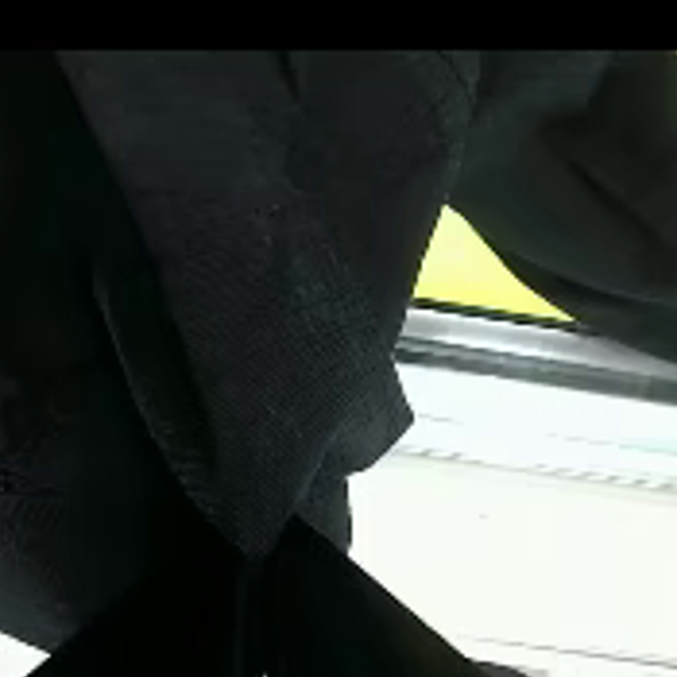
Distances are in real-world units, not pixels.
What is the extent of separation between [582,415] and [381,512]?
0.303 feet

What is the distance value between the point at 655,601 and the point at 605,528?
0.159ft

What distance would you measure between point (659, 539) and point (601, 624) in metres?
0.051

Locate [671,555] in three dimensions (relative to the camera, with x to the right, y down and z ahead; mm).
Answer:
(144, 95, 396)

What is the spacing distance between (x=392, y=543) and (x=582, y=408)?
100 millimetres

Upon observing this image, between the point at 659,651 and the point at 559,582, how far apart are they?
6.4cm

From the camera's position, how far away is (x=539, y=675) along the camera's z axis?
42.5 centimetres

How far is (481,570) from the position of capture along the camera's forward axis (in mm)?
398

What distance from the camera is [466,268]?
33.8cm

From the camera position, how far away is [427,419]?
0.366 m

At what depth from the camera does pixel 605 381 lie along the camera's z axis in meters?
0.360

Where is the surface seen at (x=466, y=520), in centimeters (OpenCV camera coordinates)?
(5.6, 7.9, 38.7)

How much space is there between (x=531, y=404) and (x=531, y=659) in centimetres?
13.9

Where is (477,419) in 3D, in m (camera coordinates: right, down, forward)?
(0.056, 0.033, 0.366)

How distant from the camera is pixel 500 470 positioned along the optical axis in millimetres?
378

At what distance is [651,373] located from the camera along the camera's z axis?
1.180ft

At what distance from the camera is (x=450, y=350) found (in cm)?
35.3

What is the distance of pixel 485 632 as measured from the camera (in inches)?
16.22
